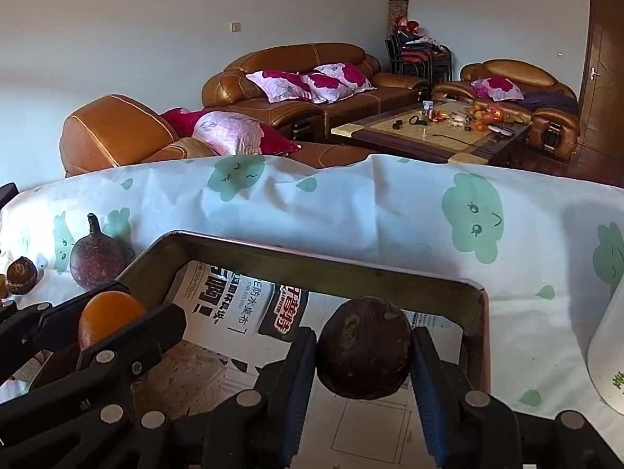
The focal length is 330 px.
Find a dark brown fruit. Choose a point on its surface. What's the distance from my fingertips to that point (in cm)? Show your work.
Where the fingertips would meet: at (361, 342), depth ≈ 12.9 cm
Dark brown fruit: at (362, 359), depth ≈ 10.2 cm
Forward = object depth - fingertip depth = 10.2 - 12.9 = -2.7 cm
Right of the fingertips ≈ 0.0 cm
Down from the fingertips ≈ -0.2 cm
Straight-line distance = √(forward² + right² + down²) = √((-2.7)² + 0.0² + (-0.2)²) = 2.7 cm
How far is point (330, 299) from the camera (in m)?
0.19
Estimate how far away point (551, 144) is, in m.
2.58
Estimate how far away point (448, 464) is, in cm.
6.3
